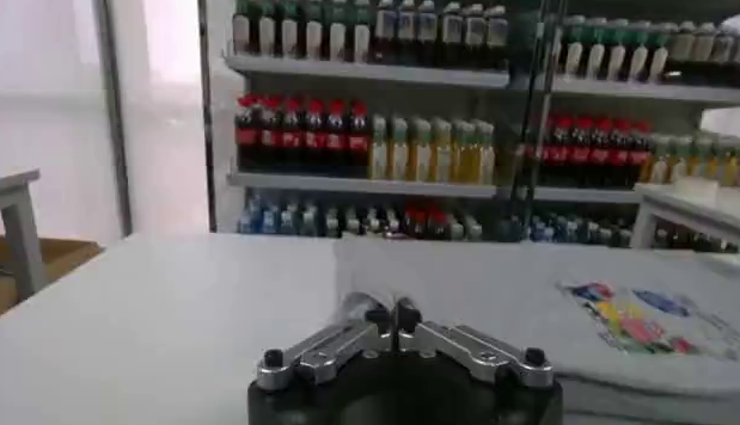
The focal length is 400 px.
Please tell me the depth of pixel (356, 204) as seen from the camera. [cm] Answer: 154 cm
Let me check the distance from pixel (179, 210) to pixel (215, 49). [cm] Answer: 105 cm
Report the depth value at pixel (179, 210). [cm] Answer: 194 cm
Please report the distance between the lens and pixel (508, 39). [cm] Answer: 127 cm
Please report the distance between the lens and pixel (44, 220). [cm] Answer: 191 cm
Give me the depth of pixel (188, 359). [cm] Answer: 30 cm
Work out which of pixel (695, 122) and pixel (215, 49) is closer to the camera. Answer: pixel (215, 49)
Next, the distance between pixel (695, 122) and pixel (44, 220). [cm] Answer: 302 cm
